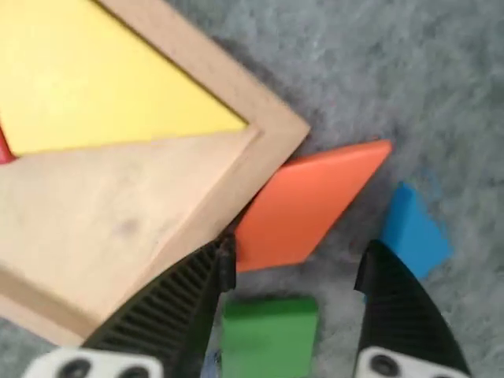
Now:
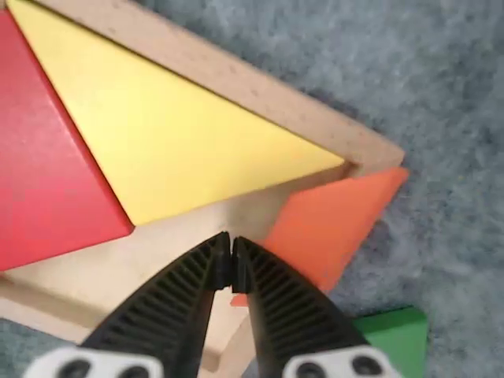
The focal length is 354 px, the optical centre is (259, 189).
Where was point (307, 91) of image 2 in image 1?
[221, 42]
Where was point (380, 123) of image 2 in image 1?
[293, 93]
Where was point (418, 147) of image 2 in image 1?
[328, 126]
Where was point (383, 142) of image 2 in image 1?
[288, 108]
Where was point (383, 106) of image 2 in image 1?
[298, 76]
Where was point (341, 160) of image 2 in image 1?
[244, 122]
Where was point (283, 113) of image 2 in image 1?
[186, 55]
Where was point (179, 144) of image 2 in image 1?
[68, 68]
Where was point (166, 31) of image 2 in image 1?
out of view
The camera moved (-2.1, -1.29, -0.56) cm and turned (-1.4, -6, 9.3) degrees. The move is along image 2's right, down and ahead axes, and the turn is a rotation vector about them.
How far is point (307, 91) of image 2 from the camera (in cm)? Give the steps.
In image 1: (221, 42)
Lens distortion: small
Without the rotation = (221, 42) rotated by (1.4, 6, -9.3) degrees = (234, 38)
Disparity in x = 234 - 307 = -73 px
Pixels from centre = 234 - 259 = -25 px
Depth = (focal length × move right - pixels from centre × move ahead) / disparity = (354 × (-2.1) - (-25) × (-0.56)) / (-73) = (-743.4 - 14) / (-73) = -757.4 / (-73) = 10.4 cm
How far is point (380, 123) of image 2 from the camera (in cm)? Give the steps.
In image 1: (293, 93)
Lens distortion: small
Without the rotation = (293, 93) rotated by (1.4, 6, -9.3) degrees = (314, 75)
Disparity in x = 314 - 380 = -66 px
Pixels from centre = 314 - 259 = 55 px
Depth = (focal length × move right - pixels from centre × move ahead) / disparity = (354 × (-2.1) - 55 × (-0.56)) / (-66) = (-743.4 - (-30.8)) / (-66) = -712.6 / (-66) = 10.8 cm
